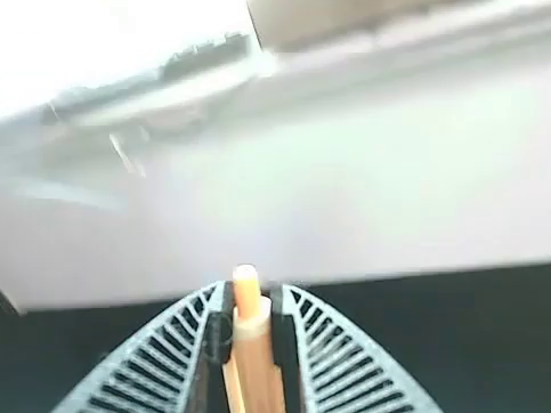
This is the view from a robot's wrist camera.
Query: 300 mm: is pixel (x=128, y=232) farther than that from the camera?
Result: Yes.
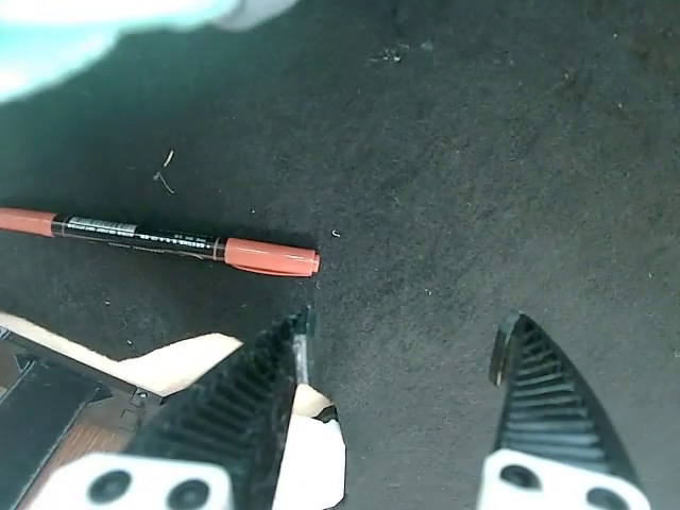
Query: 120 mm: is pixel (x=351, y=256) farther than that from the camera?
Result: Yes.
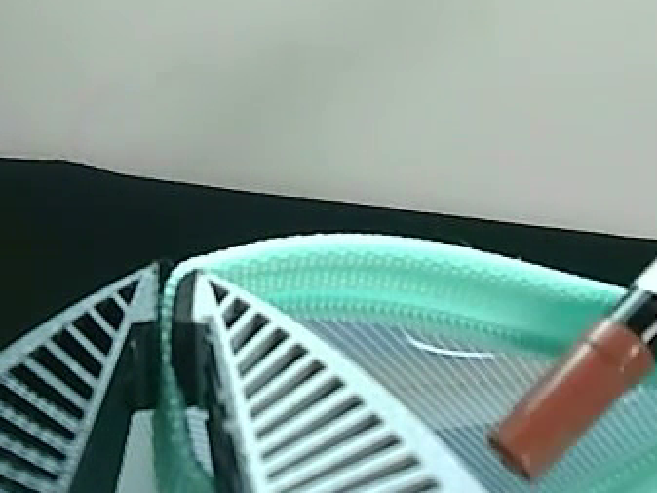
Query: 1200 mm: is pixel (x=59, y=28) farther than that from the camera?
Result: No.
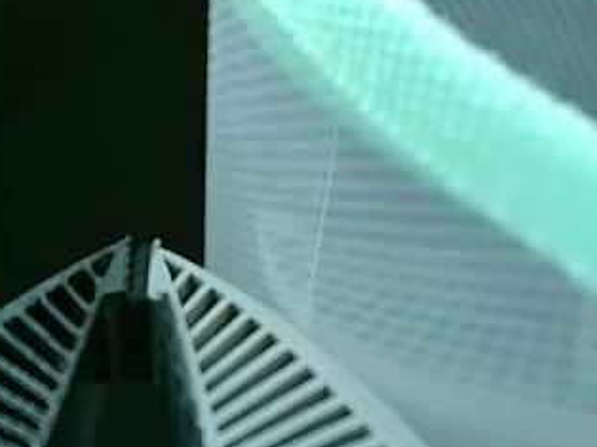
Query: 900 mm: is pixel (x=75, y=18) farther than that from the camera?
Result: No.
